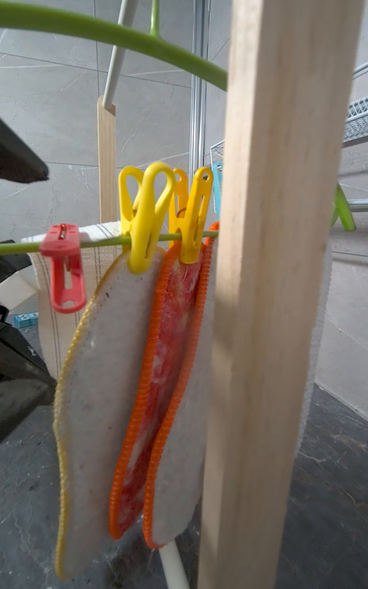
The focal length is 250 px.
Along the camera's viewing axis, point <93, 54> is 66.8 cm out.
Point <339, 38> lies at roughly 5.9 cm from the camera.
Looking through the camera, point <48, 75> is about 64.9 cm away.
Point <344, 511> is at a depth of 25.5 cm.
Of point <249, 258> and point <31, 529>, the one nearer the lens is point <249, 258>.
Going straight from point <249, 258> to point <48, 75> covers 89.3 cm.
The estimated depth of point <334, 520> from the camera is 24.8 cm.
